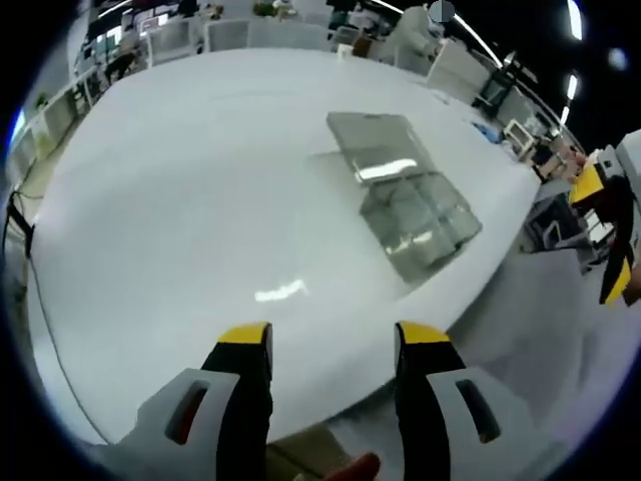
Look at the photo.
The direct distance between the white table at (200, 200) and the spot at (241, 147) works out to 11.3cm.
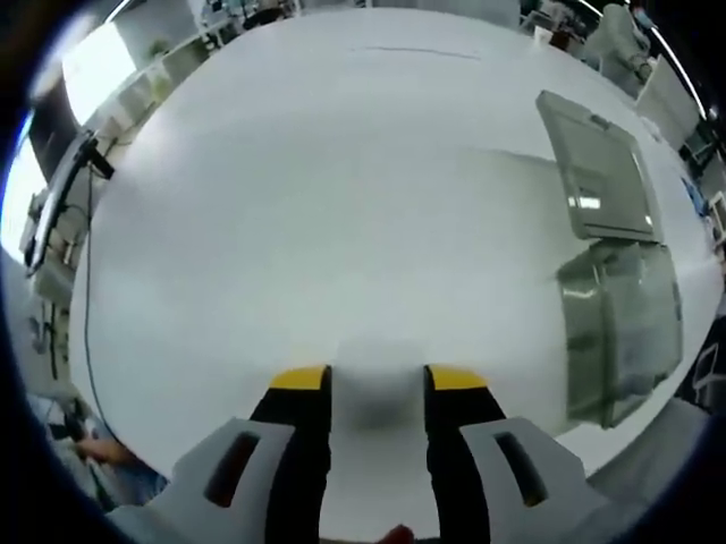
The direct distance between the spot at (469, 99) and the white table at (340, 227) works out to 21.8cm.
